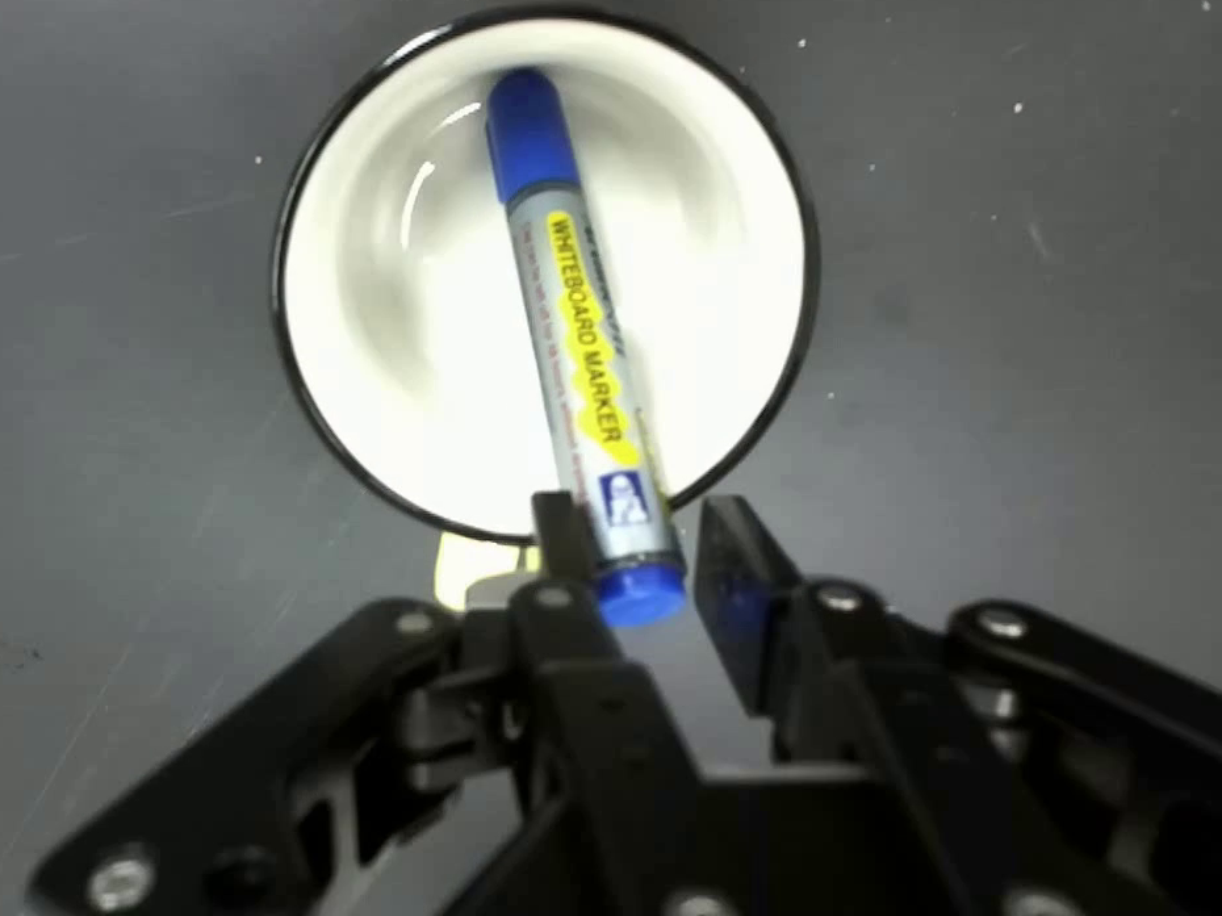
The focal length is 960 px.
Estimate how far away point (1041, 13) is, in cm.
23.1
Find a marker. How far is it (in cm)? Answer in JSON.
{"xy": [582, 330], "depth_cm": 18.0}
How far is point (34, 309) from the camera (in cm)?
26.0
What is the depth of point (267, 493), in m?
0.28
